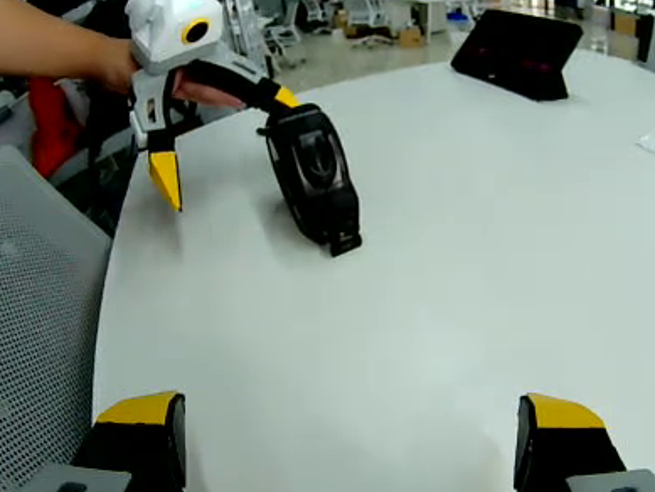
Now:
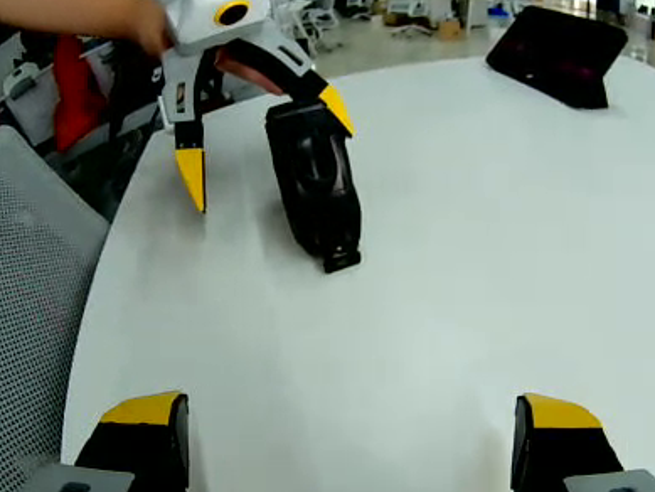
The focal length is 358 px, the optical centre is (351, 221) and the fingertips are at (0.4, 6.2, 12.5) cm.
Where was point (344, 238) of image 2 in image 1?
[346, 224]
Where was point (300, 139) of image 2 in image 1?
[305, 138]
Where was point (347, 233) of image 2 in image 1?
[349, 219]
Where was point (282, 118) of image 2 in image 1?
[283, 123]
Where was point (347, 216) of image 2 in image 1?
[346, 206]
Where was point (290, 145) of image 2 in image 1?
[294, 145]
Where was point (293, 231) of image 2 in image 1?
[299, 222]
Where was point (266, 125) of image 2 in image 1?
[266, 132]
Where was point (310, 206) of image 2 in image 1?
[315, 197]
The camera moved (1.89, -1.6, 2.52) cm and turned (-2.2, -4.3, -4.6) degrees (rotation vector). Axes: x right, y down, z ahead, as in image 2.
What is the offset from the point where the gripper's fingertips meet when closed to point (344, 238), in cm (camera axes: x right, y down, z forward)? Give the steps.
Match in image 1: (346, 224)
Lens distortion: small
With the camera's turn undone = (346, 224) rotated by (2.2, 4.3, 4.6) degrees = (373, 211)
Shift in x = 373 − 344 = 29 px
Pixels from centre = 373 − 351 = 22 px
Depth = (focal length × move right − pixels from centre × move ahead) ÷ shift = (358 × 1.89 − 22 × 2.52) ÷ 29 = (676.62 − 55.44) ÷ 29 = 621.18 ÷ 29 = 21.4 cm
Right of the camera = (x − centre x) × depth ÷ focal length = (344 − 351) × 21.4 ÷ 358 = -0.4 cm
Down from the camera = (y − centre y) × depth ÷ focal length = (238 − 221) × 21.4 ÷ 358 = 1.0 cm
From the fingertips = (right, down, depth) − fingertips = (-0.4, 1.0, 21.4) − (0.4, 6.2, 12.5) = (-0.8, -5.2, 8.9) cm
Would closing now pinch that exact spot? no
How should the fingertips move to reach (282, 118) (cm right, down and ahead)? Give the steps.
Match in image 1: (283, 123)
Lens distortion: small
With the camera's turn undone = (283, 123) rotated by (2.2, 4.3, 4.6) degrees = (318, 105)
Shift in x = 318 − 282 = 36 px
Pixels from centre = 318 − 351 = -33 px
Depth = (focal length × move right − pixels from centre × move ahead) ÷ shift = (358 × 1.89 − (-33) × 2.52) ÷ 36 = (676.62 − (-83.16)) ÷ 36 = 759.78 ÷ 36 = 21.1 cm
Right of the camera ≈ -4.2 cm
Down from the camera ≈ -6.3 cm
From the fingertips = (right, down, depth) − fingertips = (-4.2, -6.3, 21.1) − (0.4, 6.2, 12.5) = (-4.6, -12.5, 8.6) cm
Would closing now pinch that exact spot? no
